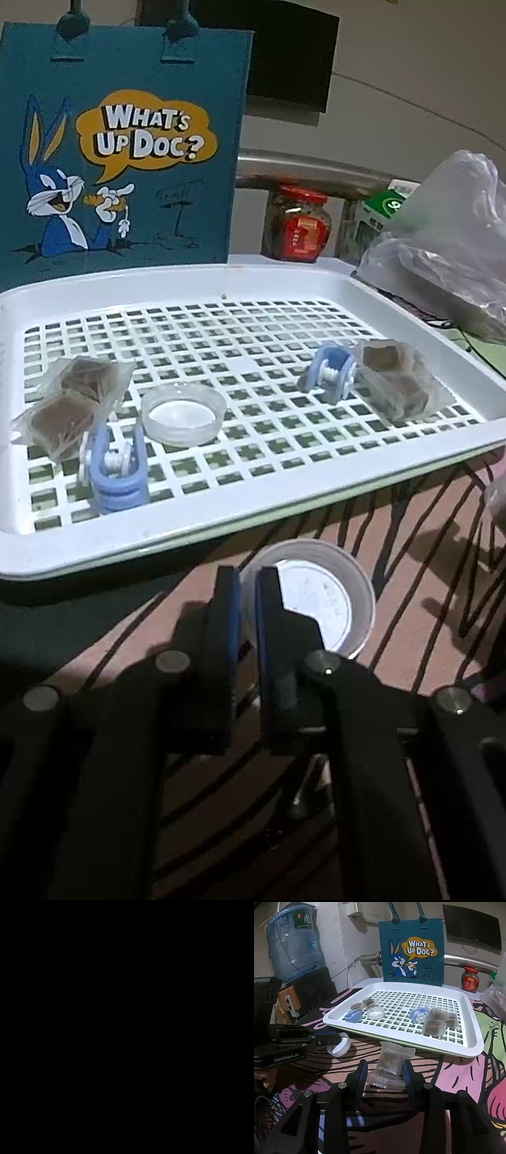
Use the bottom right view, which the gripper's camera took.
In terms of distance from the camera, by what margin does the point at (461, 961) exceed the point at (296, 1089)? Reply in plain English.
How much farther the point at (461, 961) is than the point at (296, 1089) from the camera: 0.225 m.
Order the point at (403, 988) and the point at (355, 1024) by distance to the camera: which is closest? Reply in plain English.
In the comparison between the point at (403, 988) and the point at (355, 1024), the closer to the camera is the point at (355, 1024).
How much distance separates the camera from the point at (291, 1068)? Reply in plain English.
By my estimate, the point at (291, 1068) is 0.182 m from the camera.
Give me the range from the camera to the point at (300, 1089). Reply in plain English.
By my estimate, the point at (300, 1089) is 0.146 m from the camera.
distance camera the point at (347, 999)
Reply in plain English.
The point at (347, 999) has a depth from the camera of 0.314 m.
